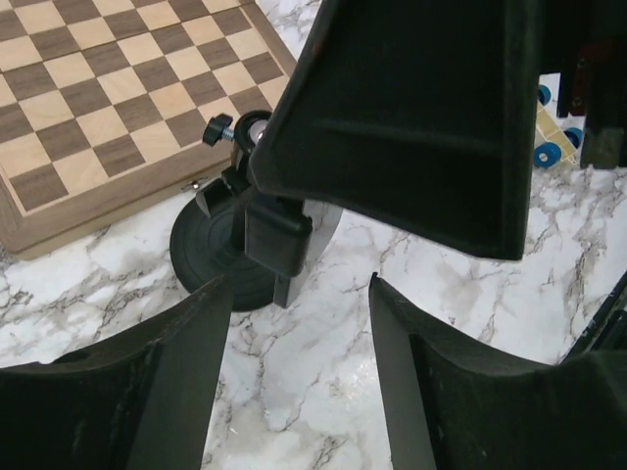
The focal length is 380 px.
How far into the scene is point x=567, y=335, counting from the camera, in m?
0.390 metres.
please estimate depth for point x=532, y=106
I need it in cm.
5.6 centimetres.
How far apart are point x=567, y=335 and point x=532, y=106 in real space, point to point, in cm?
42.0 centimetres.
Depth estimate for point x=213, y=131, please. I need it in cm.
17.5 centimetres.
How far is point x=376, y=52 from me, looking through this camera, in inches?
3.0 inches.
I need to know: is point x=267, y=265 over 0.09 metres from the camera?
Yes.
